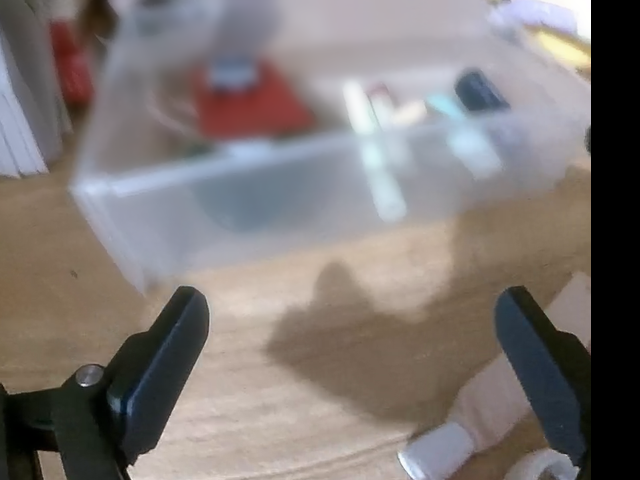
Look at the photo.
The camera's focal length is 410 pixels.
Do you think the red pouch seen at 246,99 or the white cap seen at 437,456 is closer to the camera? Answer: The white cap.
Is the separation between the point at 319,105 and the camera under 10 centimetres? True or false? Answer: False.
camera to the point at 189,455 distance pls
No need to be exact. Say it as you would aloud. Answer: Fifteen centimetres.
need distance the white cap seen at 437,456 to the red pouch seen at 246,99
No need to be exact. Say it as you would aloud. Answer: Nineteen centimetres.
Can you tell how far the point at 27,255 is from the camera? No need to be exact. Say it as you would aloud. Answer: Twenty-one centimetres.
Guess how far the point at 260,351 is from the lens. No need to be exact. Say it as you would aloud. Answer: Eighteen centimetres.
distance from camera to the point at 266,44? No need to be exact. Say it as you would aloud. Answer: Twenty-six centimetres.
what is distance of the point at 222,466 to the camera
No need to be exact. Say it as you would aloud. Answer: Fifteen centimetres.
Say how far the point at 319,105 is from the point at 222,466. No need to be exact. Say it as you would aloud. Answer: Twenty-three centimetres.
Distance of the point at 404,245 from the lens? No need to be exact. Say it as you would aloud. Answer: Twenty-one centimetres.
